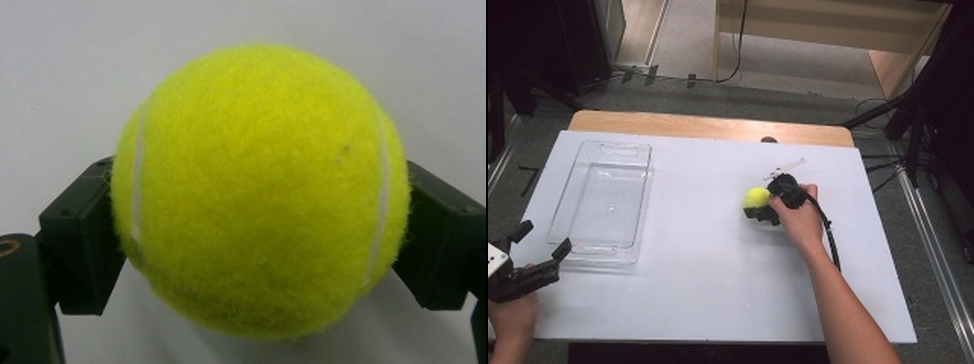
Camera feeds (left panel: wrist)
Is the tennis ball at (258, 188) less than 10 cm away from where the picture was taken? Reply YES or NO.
YES
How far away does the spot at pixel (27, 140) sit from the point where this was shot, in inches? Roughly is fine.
5 in
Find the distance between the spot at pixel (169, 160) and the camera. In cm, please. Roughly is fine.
6 cm
